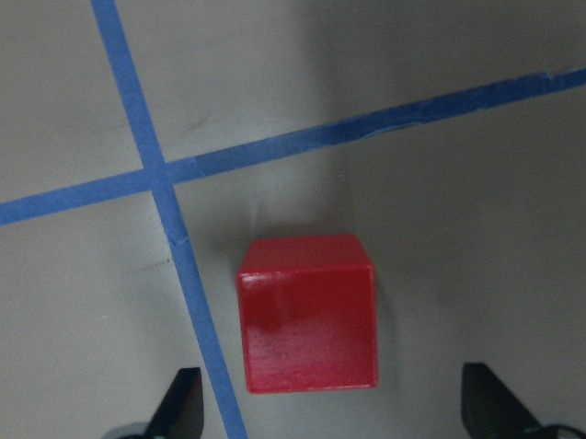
[request] How far away does pixel (129, 31) sit from the point where this was shot? Tell me briefly.
[reply] Approximately 17.9 cm.
[request] depth of pixel (517, 228)
Answer in a sentence.
[reply] The depth is 19.4 cm.
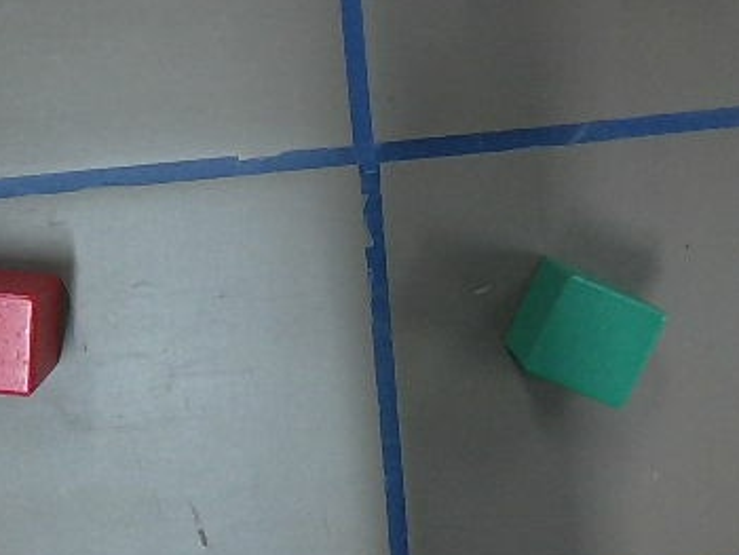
[request] How far away does pixel (695, 395) sit from the point where this was shot? Tell me briefly.
[reply] Approximately 51.7 cm.
[request] depth of pixel (83, 349)
Answer in a sentence.
[reply] The depth is 49.0 cm.
